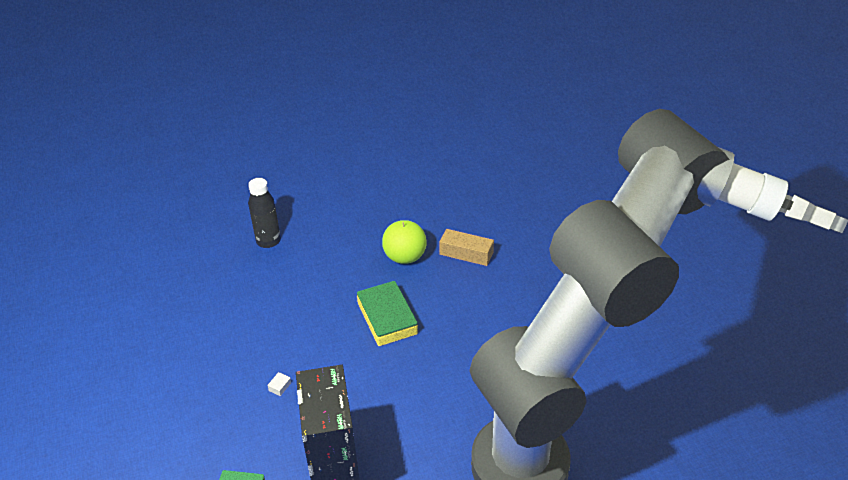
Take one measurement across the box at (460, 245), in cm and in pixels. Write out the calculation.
Physical size ~ 9.2 cm
Edges: (440, 241), (492, 253)
Size in the image = sqrt((492 - 440)**2 + (253 - 241)**2) = 53 px
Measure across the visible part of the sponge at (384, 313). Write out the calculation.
Physical size ~ 7.2 cm
Edges: (367, 322), (406, 303)
Size in the image = sqrt((406 - 367)**2 + (322 - 303)**2) = 43 px
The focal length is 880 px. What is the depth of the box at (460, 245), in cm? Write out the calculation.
Depth = focal length * physical size / size in the image = 880 * 9.2 / 53 = 152.8 cm
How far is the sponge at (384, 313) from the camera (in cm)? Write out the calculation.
Depth = focal length * physical size / size in the image = 880 * 7.2 / 43 = 147.3 cm
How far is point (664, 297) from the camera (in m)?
1.013
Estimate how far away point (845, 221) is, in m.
1.170
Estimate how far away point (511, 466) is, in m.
1.156
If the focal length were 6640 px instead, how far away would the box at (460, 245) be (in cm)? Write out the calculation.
Depth = focal length * physical size / size in the image = 6640 * 9.2 / 53 = 1152.6 cm
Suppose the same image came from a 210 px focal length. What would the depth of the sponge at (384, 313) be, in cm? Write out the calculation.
Depth = focal length * physical size / size in the image = 210 * 7.2 / 43 = 35.2 cm
